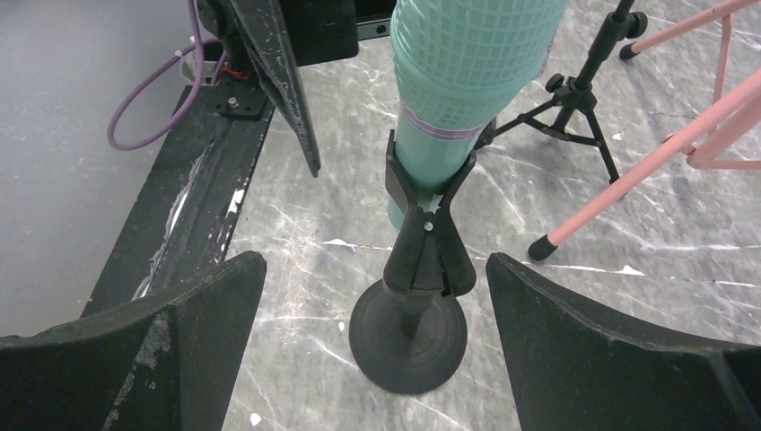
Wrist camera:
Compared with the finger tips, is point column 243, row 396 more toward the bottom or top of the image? bottom
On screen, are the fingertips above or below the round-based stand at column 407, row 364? above
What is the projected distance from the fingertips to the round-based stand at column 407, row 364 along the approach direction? around 40 mm
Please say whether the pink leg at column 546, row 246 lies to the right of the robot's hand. yes
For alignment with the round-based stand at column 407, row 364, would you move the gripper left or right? right
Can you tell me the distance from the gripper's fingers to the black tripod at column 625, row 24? around 324 mm
